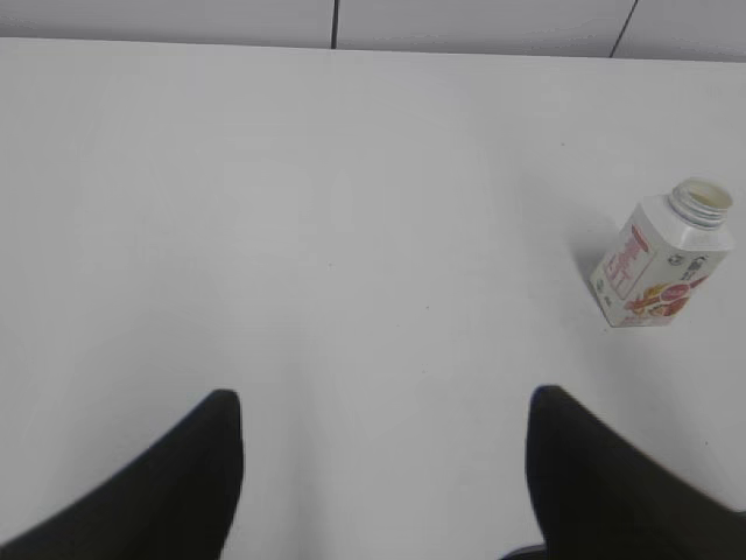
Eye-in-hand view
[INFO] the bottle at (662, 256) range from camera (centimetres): 41
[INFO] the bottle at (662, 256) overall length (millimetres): 129
